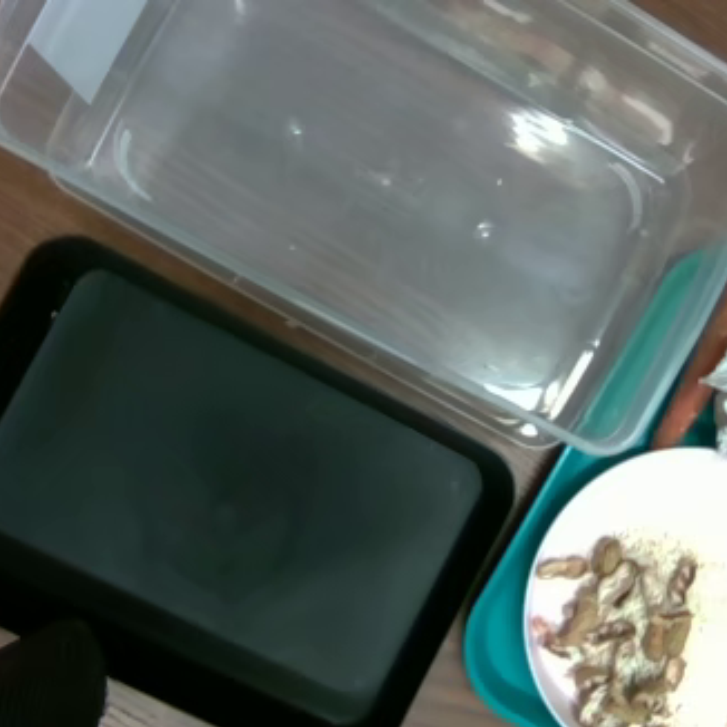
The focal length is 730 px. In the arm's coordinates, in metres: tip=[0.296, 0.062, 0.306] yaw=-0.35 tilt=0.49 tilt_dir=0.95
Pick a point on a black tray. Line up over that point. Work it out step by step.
Black tray: pixel (143, 435)
Where the gripper would land: (367, 472)
Offset right in the image: about -0.119 m
Offset up in the image: about 0.020 m
Image right, in the arm's axes = (cos(yaw), sin(yaw)) = (cos(-0.35), sin(-0.35)) = (0.939, -0.343)
Image up, in the arm's axes = (-sin(yaw), cos(yaw)) = (0.343, 0.939)
Move = offset right * image right + offset up * image up = -0.119 * (0.939, -0.343) + 0.020 * (0.343, 0.939) = (-0.105, 0.060) m
Target = tip + move = (0.296, 0.062) + (-0.105, 0.060) = (0.191, 0.122) m
Length of the move = sqrt((-0.105)^2 + 0.060^2) = 0.121 m
Lined up to begin with (within 0.02 m)? 0.121 >= 0.02, so no
